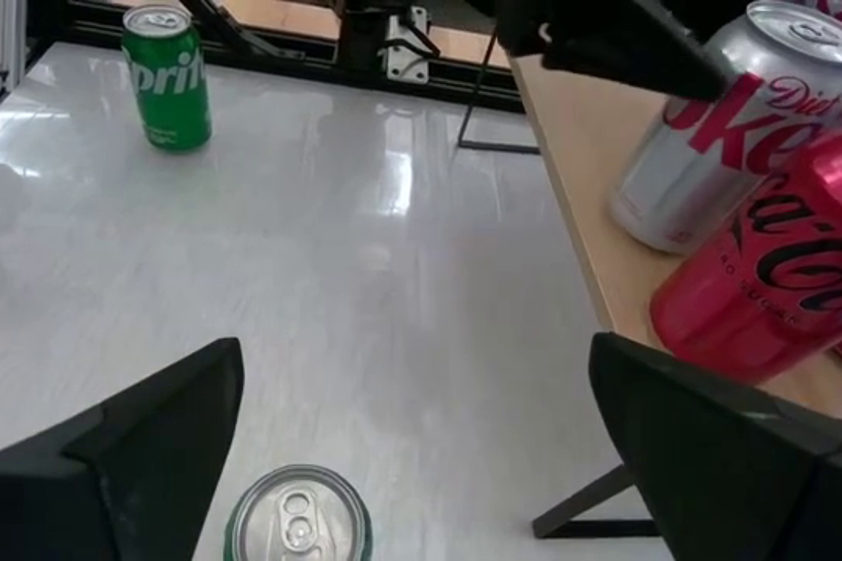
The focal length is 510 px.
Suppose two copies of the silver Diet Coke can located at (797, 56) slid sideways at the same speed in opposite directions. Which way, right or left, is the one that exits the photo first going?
right
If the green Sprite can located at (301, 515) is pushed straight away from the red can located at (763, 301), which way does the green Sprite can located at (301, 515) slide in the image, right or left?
left
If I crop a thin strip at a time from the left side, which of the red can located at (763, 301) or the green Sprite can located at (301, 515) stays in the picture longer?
the red can
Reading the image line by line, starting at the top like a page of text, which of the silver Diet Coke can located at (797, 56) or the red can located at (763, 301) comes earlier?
the silver Diet Coke can
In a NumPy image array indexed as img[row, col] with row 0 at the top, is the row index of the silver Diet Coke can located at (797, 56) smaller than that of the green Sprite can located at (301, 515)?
yes
